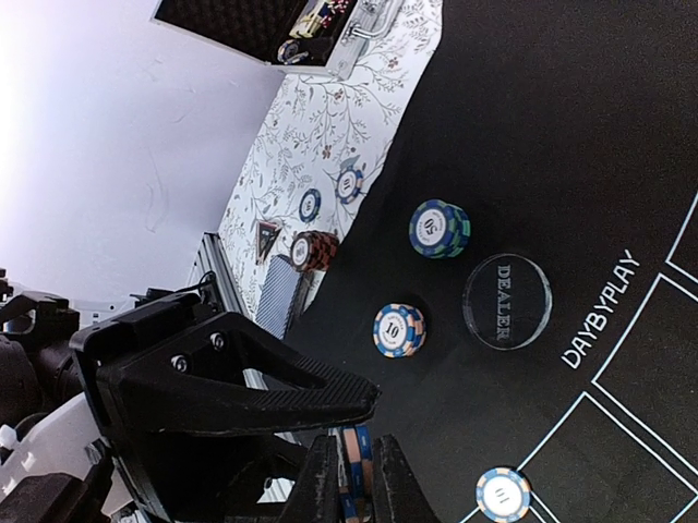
From where this photo was taken, how far away is the surface at 477,254, in meters? A rough figure will do.
0.24 m
What's the depth of the surface at 263,219 in this frame, in meters? A rough figure will do.
0.51 m
how much further back is the surface at 208,218 compared to the surface at 654,122
[meters] A rough figure will do.
0.56 m
Compare the depth of the surface at 376,247 and the surface at 130,22. Which is farther?
The surface at 130,22
Calculate the distance from the surface at 477,254 to the surface at 654,122. [meters] A rough figure will do.
0.15 m
Find the distance between the surface at 597,488 and the camera. [meters] A rough figure will do.
0.15 m
Work out how far the surface at 130,22 is from the surface at 376,247. [meters] A rough figure will do.
0.53 m
